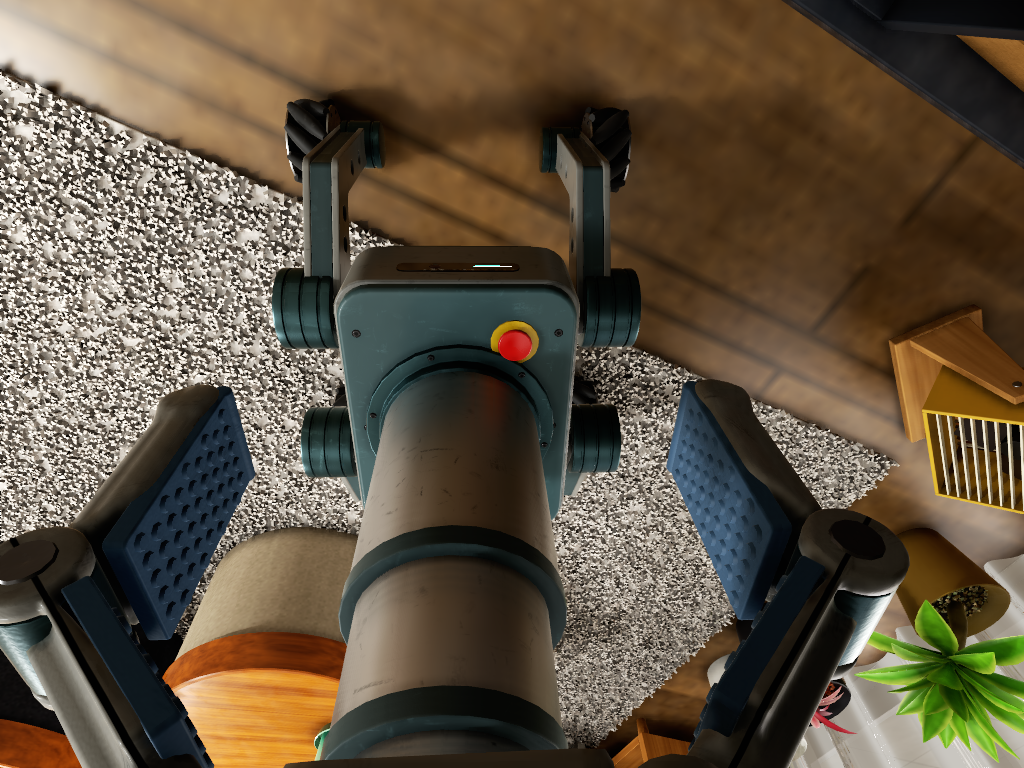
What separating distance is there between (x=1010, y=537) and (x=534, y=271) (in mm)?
1501

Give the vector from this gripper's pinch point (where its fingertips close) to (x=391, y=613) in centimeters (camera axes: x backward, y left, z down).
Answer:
(-22.7, 6.2, 13.0)

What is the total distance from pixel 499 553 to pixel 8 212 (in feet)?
3.064

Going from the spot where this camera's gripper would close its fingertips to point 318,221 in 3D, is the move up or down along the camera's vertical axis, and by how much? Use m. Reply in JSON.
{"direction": "up", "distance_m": 0.181}

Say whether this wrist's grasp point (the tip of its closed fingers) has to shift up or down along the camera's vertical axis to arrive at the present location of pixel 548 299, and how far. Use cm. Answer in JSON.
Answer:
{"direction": "up", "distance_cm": 9.0}

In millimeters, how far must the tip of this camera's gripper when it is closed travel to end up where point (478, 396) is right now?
410

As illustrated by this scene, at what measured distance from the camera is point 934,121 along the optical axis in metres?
0.885

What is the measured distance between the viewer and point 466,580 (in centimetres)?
37.6

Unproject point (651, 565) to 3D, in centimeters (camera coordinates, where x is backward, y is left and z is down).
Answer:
(-137.1, -32.0, 41.7)

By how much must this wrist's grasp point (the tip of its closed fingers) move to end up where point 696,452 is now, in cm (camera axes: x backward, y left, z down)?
(1.2, -4.9, 0.5)

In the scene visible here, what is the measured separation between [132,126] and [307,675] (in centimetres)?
87.3

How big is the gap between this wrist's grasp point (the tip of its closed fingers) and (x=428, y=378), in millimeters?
447

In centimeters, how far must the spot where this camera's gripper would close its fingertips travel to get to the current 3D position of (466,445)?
34.7

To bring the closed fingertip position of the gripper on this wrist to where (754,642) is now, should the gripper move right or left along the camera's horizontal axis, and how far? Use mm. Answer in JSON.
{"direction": "right", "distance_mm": 42}

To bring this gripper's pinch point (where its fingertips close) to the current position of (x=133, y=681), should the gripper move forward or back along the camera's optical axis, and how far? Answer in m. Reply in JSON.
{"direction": "back", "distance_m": 0.064}

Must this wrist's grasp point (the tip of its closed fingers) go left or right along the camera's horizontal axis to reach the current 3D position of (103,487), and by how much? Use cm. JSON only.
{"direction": "left", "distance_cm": 5.7}

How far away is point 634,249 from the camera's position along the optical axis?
3.173 ft

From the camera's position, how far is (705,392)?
0.411 feet

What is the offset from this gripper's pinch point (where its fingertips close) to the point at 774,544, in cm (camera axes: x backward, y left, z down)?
(3.9, -5.4, 1.7)

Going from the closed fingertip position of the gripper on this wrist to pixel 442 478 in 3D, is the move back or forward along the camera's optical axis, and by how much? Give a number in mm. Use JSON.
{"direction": "forward", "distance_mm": 309}
